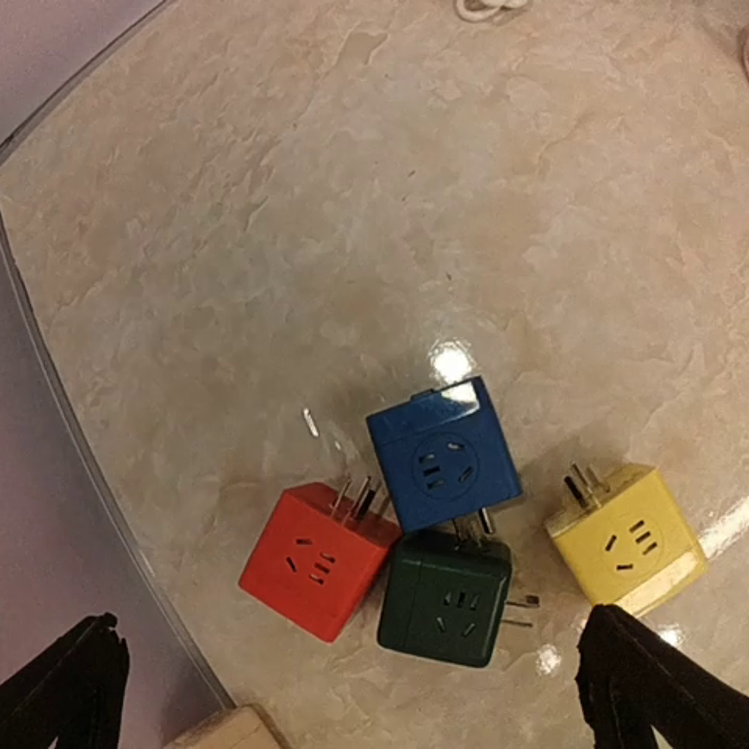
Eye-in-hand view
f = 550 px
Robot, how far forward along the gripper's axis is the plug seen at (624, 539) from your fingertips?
102 millimetres forward.

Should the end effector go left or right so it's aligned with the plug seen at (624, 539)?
Confirmed: right.

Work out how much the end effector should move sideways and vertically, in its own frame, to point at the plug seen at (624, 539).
Go 126 millimetres right and 76 millimetres down.

